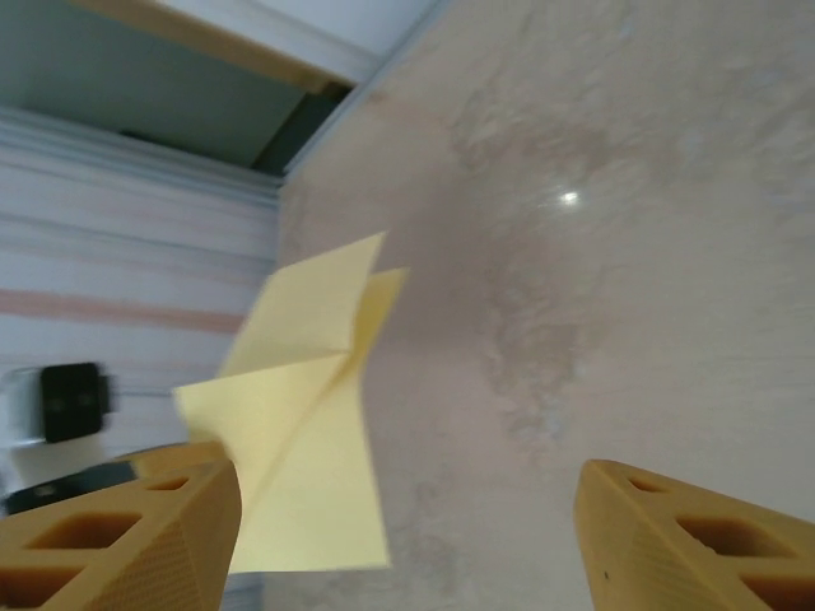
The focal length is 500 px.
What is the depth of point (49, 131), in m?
0.70
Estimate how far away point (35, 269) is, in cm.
67.4
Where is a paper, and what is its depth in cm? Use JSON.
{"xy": [282, 406], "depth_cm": 23.7}
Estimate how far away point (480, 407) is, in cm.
38.1
